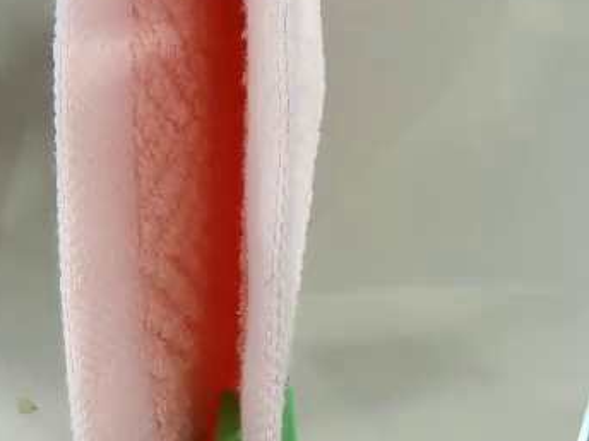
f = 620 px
What's the z-distance of the spot at pixel (17, 387) from the camera?
a. 50.3 cm
b. 35.2 cm
a
From this vantage point, how far off is the spot at pixel (459, 187)?
a. 93.8 cm
b. 21.6 cm
c. 45.0 cm
c
What depth would a depth sensor at the camera report for the spot at pixel (45, 378)?
a. 99.0 cm
b. 70.3 cm
c. 50.0 cm
c
How distant is the spot at pixel (581, 322) from the spot at pixel (17, 387)?
a. 28.1 cm
b. 48.9 cm
b
What's the depth to the spot at pixel (456, 255)?
a. 46.1 cm
b. 85.1 cm
c. 157.4 cm
a
Give me the depth of the spot at pixel (370, 158).
a. 93.3 cm
b. 21.6 cm
c. 10.4 cm
d. 44.9 cm
d
What's the camera depth reading for the spot at pixel (581, 322)?
a. 15.8 cm
b. 46.7 cm
c. 27.1 cm
d. 80.2 cm
b
is the camera less than 19 cm away from the spot at pixel (29, 105)
a. No
b. Yes
a
